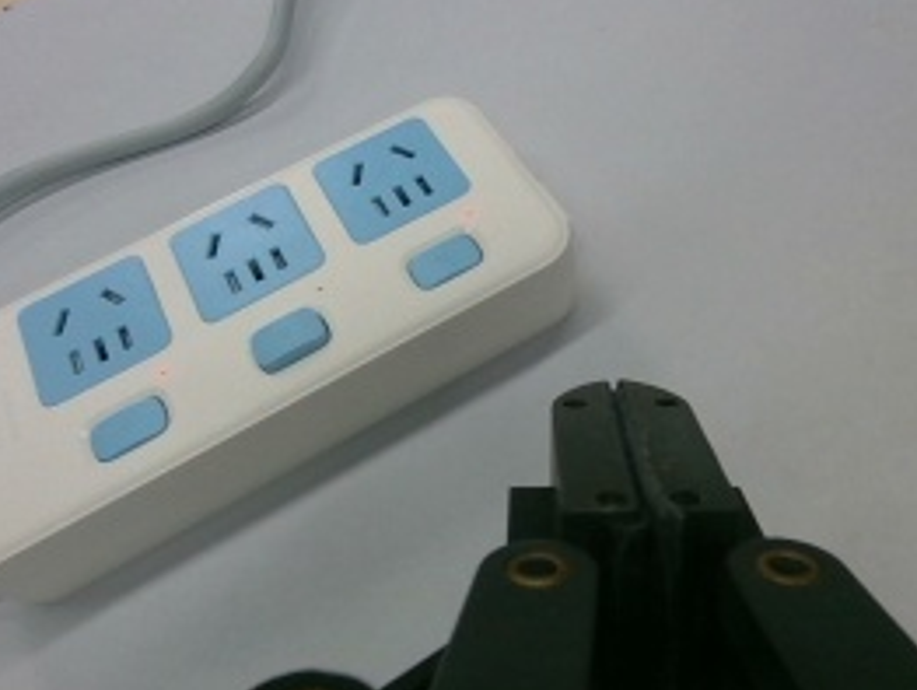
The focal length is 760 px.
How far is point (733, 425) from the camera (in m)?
0.198
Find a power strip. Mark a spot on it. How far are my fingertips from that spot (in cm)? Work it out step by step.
Where the fingertips would meet: pixel (617, 443), depth ≈ 11.4 cm
Power strip: pixel (232, 341), depth ≈ 18.6 cm
Ahead = object depth − fingertip depth = 18.6 − 11.4 = 7.2 cm
Right of the fingertips ≈ -8.8 cm
Down from the fingertips ≈ -2.0 cm
Distance = √(ahead² + right² + down²) = √(7.2² + (-8.8)² + (-2.0)²) = 11.5 cm
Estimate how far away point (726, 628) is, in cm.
7.3
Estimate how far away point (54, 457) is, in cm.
17.6
